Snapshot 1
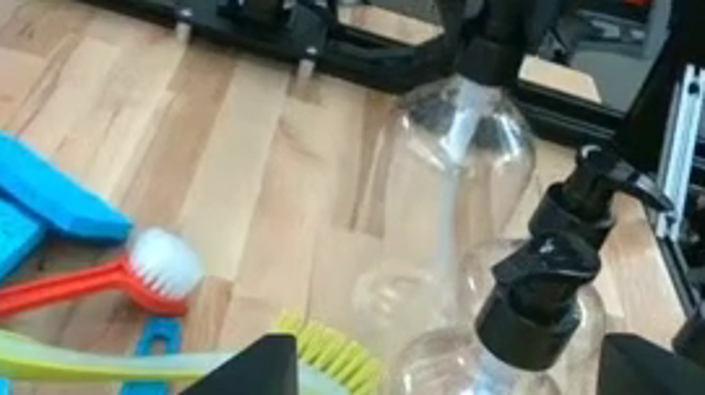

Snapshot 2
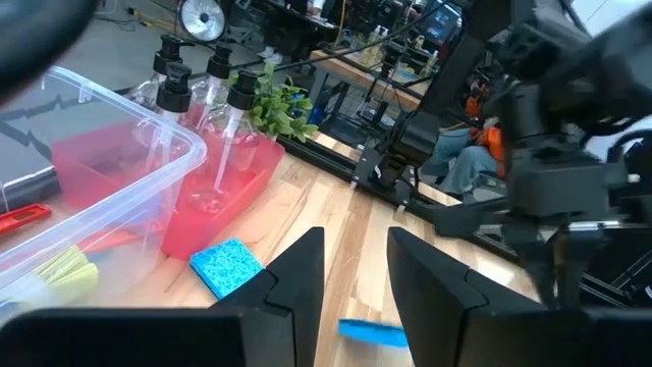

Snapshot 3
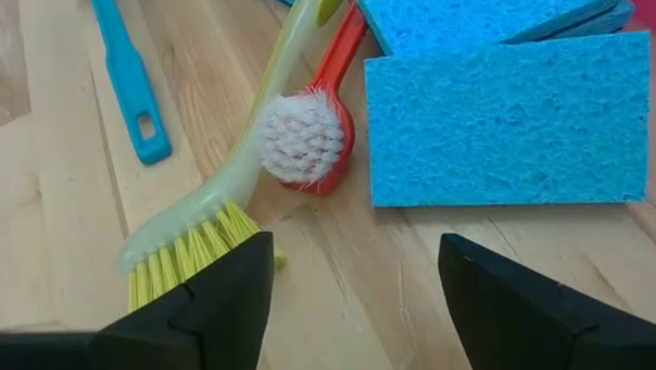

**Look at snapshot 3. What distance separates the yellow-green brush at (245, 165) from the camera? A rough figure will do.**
7 in

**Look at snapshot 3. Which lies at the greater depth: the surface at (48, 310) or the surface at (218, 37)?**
The surface at (218, 37)

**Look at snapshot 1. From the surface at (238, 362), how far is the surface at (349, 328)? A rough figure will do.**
16 in

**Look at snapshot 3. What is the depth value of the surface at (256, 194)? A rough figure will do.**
9 in

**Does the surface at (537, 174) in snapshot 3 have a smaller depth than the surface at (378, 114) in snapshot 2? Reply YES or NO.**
YES

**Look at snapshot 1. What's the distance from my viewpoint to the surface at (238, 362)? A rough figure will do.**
4 in

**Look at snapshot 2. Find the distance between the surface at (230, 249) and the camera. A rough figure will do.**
15 in

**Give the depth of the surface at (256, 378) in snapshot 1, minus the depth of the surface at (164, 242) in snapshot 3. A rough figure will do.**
-3 in

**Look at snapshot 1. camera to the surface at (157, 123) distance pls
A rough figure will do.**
24 in

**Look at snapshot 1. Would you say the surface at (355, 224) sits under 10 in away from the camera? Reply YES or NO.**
NO

